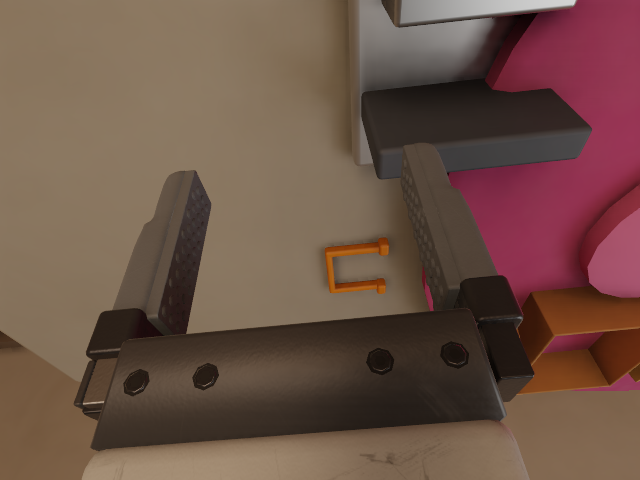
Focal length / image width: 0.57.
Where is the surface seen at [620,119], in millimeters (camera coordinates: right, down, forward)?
(190, -76, 234)

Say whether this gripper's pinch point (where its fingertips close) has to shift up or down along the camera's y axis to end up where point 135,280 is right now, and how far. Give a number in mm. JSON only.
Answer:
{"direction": "down", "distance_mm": 33}

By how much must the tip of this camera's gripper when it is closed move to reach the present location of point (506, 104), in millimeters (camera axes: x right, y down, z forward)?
(111, -54, 79)

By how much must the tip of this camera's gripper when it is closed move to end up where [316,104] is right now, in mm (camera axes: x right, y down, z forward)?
(4, -72, 129)

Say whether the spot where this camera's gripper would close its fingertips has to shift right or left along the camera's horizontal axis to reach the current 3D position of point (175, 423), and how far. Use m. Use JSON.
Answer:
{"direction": "left", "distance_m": 0.018}

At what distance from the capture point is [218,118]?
26.1 centimetres

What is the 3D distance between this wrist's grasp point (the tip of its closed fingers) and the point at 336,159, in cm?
17.1

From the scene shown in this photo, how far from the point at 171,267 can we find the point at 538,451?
5.758 ft

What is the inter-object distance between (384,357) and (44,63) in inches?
10.83

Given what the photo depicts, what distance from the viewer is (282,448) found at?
58 mm

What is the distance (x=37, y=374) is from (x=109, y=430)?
7.454ft

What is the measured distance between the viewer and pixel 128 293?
9.3cm

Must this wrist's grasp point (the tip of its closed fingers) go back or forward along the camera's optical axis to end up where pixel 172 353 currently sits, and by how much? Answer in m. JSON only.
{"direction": "back", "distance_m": 0.058}

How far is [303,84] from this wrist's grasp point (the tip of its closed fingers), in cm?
14.4

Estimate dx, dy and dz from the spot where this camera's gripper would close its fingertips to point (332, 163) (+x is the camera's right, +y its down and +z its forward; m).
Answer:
(0.016, -0.039, 0.167)

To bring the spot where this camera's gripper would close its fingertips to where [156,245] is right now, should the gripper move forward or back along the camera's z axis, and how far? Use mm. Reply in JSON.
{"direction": "back", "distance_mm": 26}

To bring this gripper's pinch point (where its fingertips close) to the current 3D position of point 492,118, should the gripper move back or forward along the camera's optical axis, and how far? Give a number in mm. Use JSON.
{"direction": "forward", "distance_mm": 71}

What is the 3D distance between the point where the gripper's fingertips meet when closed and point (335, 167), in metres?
0.175

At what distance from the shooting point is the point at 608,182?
0.273 meters

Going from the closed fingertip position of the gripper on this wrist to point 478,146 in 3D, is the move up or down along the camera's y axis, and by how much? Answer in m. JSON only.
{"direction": "up", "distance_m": 0.026}
